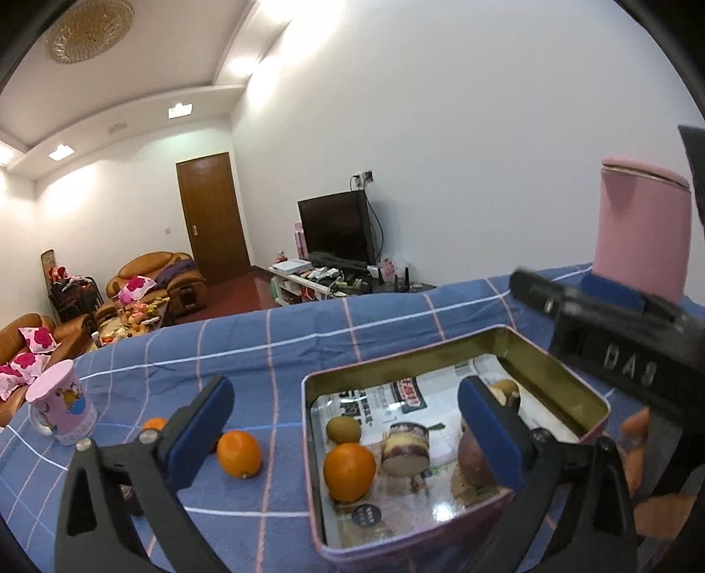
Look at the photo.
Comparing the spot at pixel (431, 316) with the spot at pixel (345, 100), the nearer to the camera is the spot at pixel (431, 316).
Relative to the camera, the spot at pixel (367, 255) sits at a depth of 1.6 m.
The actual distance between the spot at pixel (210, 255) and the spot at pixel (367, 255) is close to 3.3 m.
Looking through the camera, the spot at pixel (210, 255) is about 3.9 m away.
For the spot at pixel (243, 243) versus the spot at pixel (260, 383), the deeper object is the spot at pixel (243, 243).
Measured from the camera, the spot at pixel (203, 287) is 2.9 m away.
